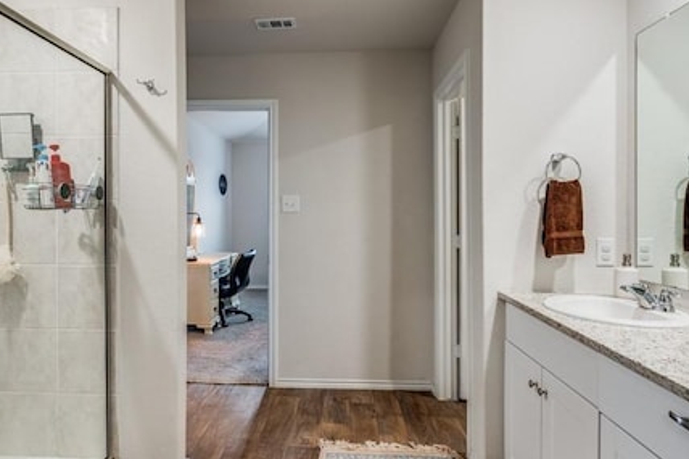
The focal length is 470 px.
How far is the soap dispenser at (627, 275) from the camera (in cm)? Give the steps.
Edge pixels: (628, 253), (625, 297)
Real size ≈ 17.5 cm
Apparent size = √((628 - 625)² + (297 - 253)²) = 44 px
Depth = focal length × real size / apparent size = 470 × 17.5 / 44 = 186.9 cm
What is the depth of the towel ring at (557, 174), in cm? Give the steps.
Edge pixels: (573, 155), (540, 201)
Real size ≈ 24.8 cm
Apparent size = √((573 - 540)² + (201 - 155)²) = 57 px
Depth = focal length × real size / apparent size = 470 × 24.8 / 57 = 204.5 cm
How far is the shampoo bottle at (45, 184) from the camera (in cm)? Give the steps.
Edge pixels: (43, 154), (50, 207)
Real size ≈ 21.6 cm
Apparent size = √((50 - 43)² + (207 - 154)²) = 53 px
Depth = focal length × real size / apparent size = 470 × 21.6 / 53 = 191.5 cm
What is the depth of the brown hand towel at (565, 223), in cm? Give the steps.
Edge pixels: (559, 179), (563, 255)
Real size ≈ 31.7 cm
Apparent size = √((563 - 559)² + (255 - 179)²) = 76 px
Depth = focal length × real size / apparent size = 470 × 31.7 / 76 = 196.0 cm
